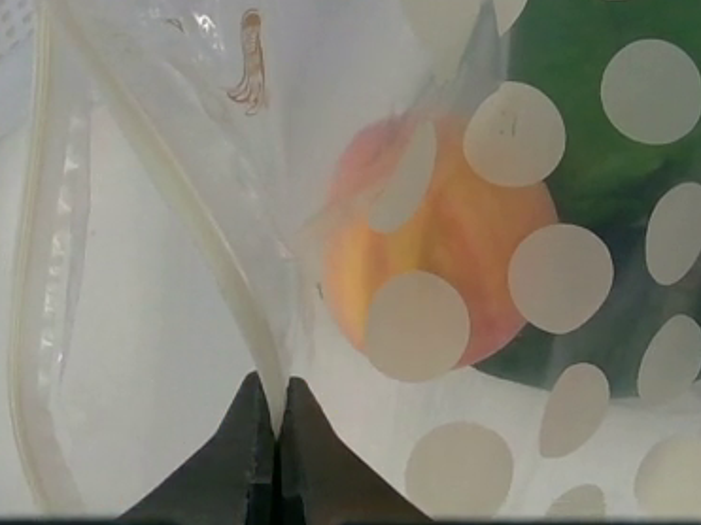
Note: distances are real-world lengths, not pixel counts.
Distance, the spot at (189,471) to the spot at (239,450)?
0.9 cm

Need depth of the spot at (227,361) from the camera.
38.3 cm

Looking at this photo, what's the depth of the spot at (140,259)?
40.1 cm

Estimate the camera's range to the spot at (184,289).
39.0 cm

